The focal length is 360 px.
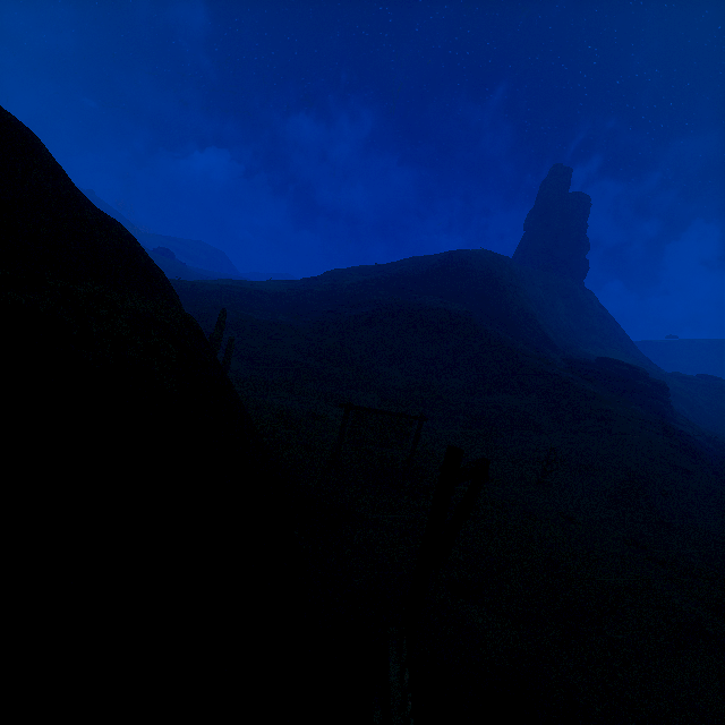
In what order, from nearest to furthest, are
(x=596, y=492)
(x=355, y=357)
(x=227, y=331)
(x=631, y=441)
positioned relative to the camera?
(x=596, y=492) → (x=631, y=441) → (x=355, y=357) → (x=227, y=331)

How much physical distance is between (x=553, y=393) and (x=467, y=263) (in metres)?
28.4

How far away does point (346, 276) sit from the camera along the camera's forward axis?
57.2 metres

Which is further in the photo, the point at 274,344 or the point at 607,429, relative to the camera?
the point at 274,344

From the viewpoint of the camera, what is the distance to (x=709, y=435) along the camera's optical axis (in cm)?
3775

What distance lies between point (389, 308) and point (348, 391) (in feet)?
47.3

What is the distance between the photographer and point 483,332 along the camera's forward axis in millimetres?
36594

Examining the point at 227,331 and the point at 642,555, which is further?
the point at 227,331

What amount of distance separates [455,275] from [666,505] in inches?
1521

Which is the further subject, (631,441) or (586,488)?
(631,441)

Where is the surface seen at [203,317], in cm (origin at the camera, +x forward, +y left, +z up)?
(3706, 1627, 457)

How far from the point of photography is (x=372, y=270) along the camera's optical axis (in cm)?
5988

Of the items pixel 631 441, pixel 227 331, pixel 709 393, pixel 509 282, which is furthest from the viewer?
pixel 709 393

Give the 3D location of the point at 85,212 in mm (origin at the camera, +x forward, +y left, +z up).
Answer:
(8469, 6471, 3507)

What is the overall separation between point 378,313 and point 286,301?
16159mm

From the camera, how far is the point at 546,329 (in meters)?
54.3

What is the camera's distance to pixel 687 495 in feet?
60.4

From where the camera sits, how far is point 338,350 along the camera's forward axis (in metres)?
32.4

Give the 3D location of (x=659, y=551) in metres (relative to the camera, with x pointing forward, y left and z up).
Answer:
(11.76, -9.65, -6.12)

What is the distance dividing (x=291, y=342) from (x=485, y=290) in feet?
93.3

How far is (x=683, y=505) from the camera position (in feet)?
56.9

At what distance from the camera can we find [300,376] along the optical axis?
2839 cm

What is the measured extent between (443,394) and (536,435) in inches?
278
